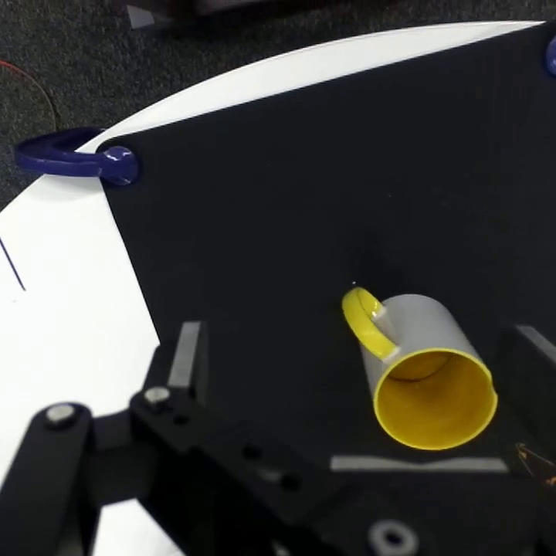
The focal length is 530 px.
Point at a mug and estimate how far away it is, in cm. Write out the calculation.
Location: (429, 381)
Edges: (401, 295), (449, 447)
Apparent size = √((449 - 401)² + (447 - 295)²) = 159 px
True size ≈ 12.0 cm
Distance = focal length × true size / apparent size = 530 × 12.0 / 159 = 40.0 cm
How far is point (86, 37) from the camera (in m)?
1.08
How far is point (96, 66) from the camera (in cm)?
109.8
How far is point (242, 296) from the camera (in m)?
0.45
